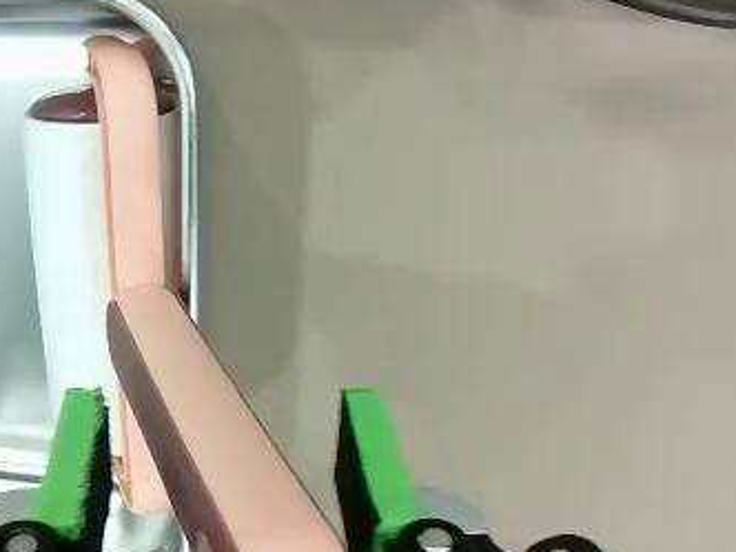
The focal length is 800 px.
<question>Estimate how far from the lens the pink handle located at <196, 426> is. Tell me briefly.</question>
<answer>0.135 m, roughly.</answer>
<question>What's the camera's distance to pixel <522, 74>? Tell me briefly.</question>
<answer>About 0.236 m from the camera.</answer>
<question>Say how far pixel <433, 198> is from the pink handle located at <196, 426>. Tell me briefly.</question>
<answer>approx 0.133 m</answer>
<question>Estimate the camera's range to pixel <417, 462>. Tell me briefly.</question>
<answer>About 0.284 m from the camera.</answer>
